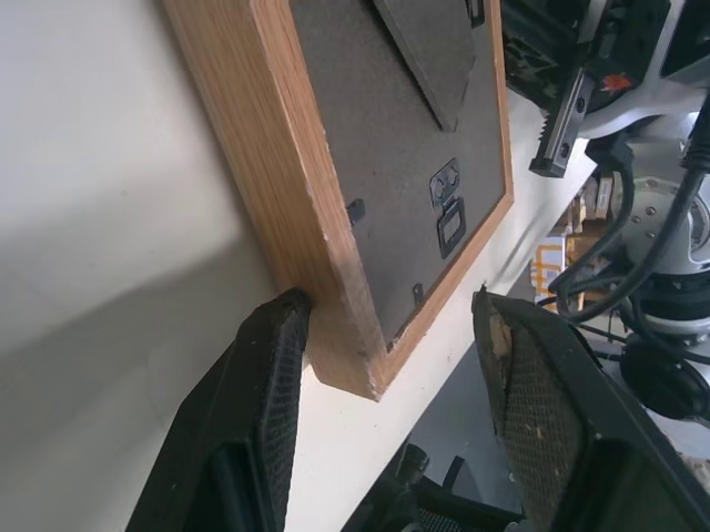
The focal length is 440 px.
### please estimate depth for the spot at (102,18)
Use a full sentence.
The distance between the camera and the spot at (102,18) comes out to 0.073 m.

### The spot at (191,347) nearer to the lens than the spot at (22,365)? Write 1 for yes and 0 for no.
0

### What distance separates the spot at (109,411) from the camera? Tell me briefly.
The depth of the spot at (109,411) is 0.082 m.

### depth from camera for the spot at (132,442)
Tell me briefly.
The spot at (132,442) sits 0.086 m from the camera.

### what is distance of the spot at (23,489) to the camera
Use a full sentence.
From the viewpoint of this photo, the spot at (23,489) is 0.072 m away.

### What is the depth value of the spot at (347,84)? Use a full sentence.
The camera is separated from the spot at (347,84) by 0.097 m.

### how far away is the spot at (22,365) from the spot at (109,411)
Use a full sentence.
Going straight from the spot at (109,411) to the spot at (22,365) covers 0.018 m.

